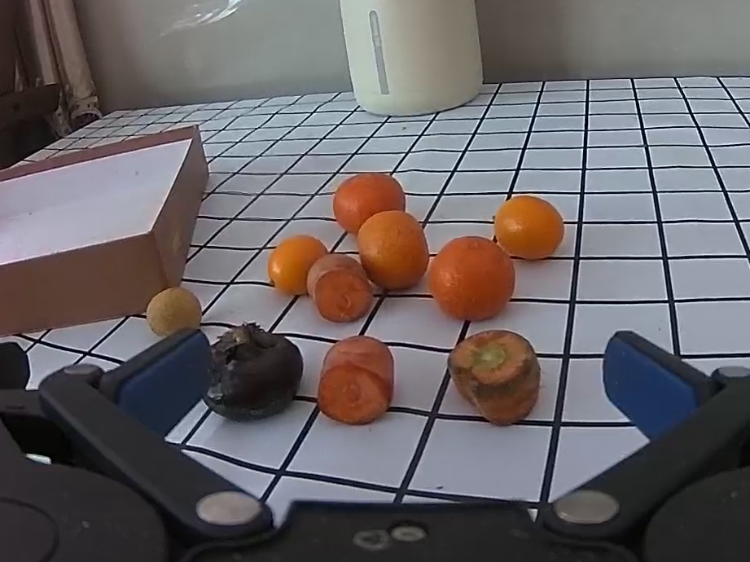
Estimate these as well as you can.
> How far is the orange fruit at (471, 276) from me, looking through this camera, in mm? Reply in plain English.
The range from the camera to the orange fruit at (471, 276) is 263 mm.
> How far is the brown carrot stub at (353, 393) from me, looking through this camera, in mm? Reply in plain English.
The range from the camera to the brown carrot stub at (353, 393) is 216 mm.
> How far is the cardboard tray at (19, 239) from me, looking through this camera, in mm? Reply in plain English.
The range from the camera to the cardboard tray at (19, 239) is 423 mm.
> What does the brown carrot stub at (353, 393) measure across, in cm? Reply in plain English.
To grasp the brown carrot stub at (353, 393), the gripper must open about 2.7 cm.
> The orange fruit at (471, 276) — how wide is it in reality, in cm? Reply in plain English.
The true width of the orange fruit at (471, 276) is 3.8 cm.
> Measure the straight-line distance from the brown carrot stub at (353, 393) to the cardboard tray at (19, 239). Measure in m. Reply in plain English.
The brown carrot stub at (353, 393) and the cardboard tray at (19, 239) are 0.365 m apart.
